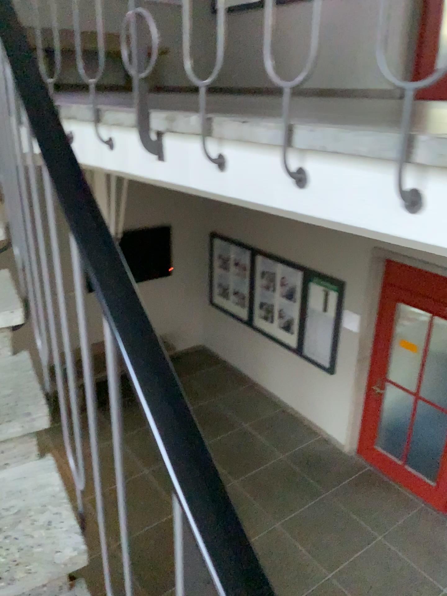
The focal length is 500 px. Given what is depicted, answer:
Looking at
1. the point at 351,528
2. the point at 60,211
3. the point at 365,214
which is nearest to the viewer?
the point at 60,211

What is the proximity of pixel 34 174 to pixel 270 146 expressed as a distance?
0.55m

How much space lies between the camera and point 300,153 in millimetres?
1137

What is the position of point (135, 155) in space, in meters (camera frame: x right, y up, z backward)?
(-0.30, 0.47, -1.71)

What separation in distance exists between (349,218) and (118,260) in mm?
650

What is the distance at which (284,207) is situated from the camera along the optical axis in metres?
1.24

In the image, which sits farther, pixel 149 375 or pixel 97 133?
pixel 97 133

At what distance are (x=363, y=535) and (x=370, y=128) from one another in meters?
4.69

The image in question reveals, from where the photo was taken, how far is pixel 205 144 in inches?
55.0

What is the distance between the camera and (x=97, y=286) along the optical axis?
62 centimetres

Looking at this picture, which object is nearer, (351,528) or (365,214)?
(365,214)

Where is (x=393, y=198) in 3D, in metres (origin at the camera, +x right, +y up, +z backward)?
(0.34, 0.19, -1.00)

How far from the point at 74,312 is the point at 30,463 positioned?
2.09ft

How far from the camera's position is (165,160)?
1580mm

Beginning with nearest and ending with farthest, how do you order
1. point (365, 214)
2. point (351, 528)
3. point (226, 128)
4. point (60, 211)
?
point (60, 211), point (365, 214), point (226, 128), point (351, 528)

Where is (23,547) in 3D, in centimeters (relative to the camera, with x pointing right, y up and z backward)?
(-43, -55, -107)

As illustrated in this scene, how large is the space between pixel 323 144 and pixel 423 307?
3.99 meters

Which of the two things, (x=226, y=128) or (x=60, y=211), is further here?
(x=226, y=128)

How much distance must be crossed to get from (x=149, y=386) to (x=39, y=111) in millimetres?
665

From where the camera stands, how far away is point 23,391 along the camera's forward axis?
4.35ft

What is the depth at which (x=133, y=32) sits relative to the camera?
56.9 inches

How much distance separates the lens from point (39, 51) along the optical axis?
1848 millimetres

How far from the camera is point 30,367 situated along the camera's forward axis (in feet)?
4.59
